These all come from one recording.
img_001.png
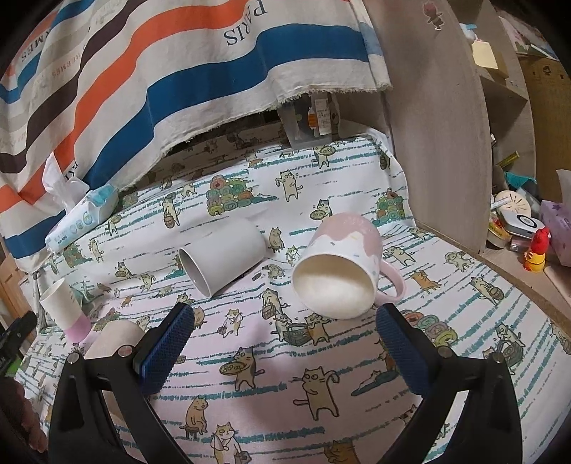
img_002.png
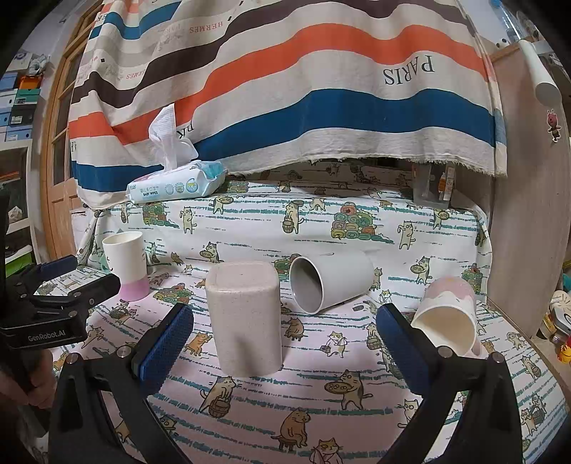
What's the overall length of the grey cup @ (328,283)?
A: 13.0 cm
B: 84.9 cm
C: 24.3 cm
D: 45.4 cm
A
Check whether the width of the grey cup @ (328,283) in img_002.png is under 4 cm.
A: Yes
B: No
B
